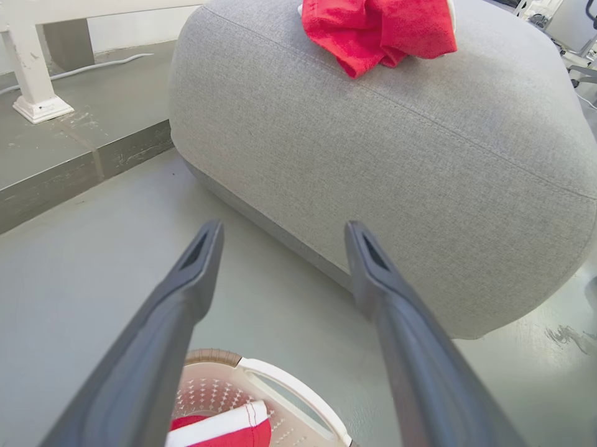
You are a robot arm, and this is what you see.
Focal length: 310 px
- distance from camera to the seat at [405, 161]: 30cm.
- distance camera to the spot at [500, 341]: 56cm.
- the spot at [470, 25]/the spot at [581, 310] closer to camera: The spot at [470, 25].
- distance between the spot at [470, 25] and the seat at [405, 161]: 30cm.
- the spot at [387, 296] range from camera: 8cm.
- the spot at [573, 362] z distance from camera: 58cm.
